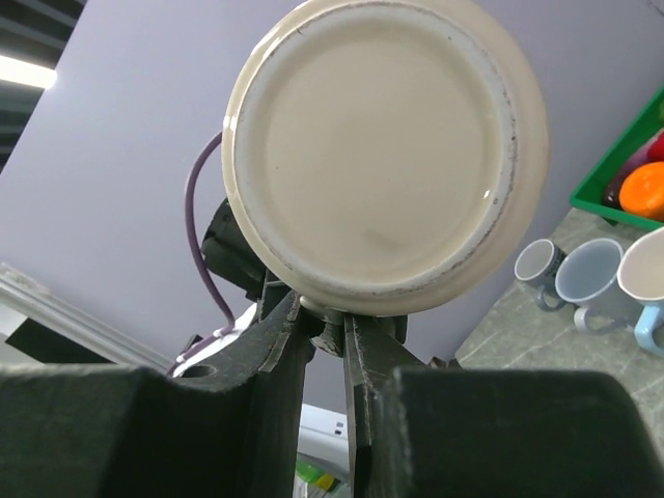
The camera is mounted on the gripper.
[INFO] the point at 279,168 depth from viewpoint: 0.106 metres
[INFO] 3D distance between the point at 294,82 and the point at 113,129: 0.729 metres
[INFO] deeper of the point at 334,208 and the point at 113,129: The point at 113,129
[INFO] sensor-to-point at 409,80 distance: 0.095 metres
[INFO] the point at 292,407 camera distance: 0.098 metres
[INFO] additional distance the point at 577,213 beyond the point at 294,82: 0.599 metres
[INFO] the point at 577,213 distance from the point at 409,80: 0.721 metres
